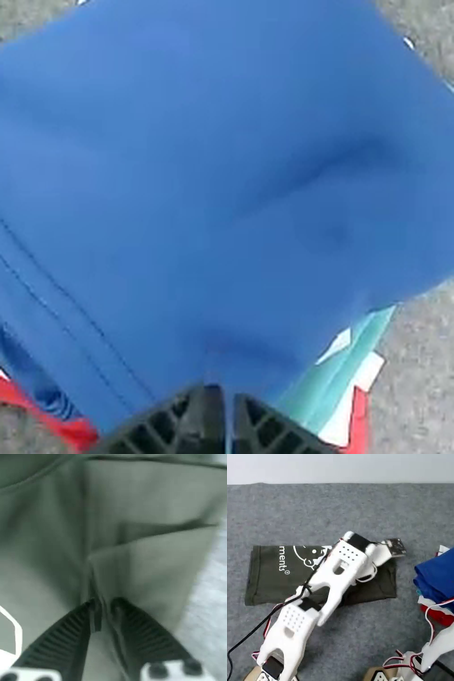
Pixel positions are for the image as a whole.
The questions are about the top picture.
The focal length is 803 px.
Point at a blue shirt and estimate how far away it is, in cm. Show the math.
Location: (210, 191)
Opposite edges: (86, 3), (296, 383)
Apparent size = √((296 − 86)² + (383 − 3)²) = 434 px
True size ≈ 13.8 cm
Distance = focal length × true size / apparent size = 803 × 13.8 / 434 = 25.5 cm
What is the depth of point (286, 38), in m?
0.26
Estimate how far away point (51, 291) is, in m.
0.23
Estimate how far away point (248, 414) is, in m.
0.13
